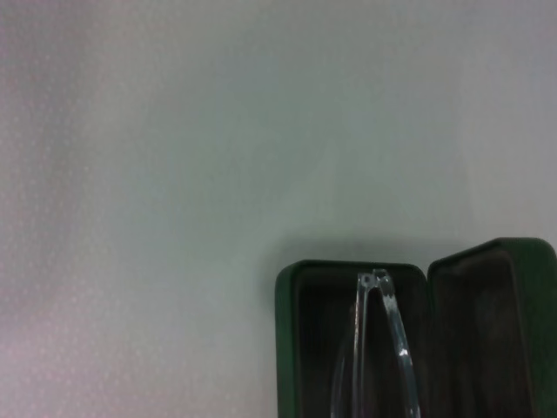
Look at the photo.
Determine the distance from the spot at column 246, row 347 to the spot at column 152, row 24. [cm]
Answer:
It comes to 13.9 cm.
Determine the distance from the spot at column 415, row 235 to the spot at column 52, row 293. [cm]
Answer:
It comes to 15.1 cm.
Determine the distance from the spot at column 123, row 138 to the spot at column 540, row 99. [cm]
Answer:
It comes to 21.7 cm.
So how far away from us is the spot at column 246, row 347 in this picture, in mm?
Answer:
The camera is 201 mm from the spot at column 246, row 347.
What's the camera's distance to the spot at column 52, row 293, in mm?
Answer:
Maybe 185 mm.
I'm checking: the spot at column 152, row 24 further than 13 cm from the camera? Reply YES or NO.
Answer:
YES.
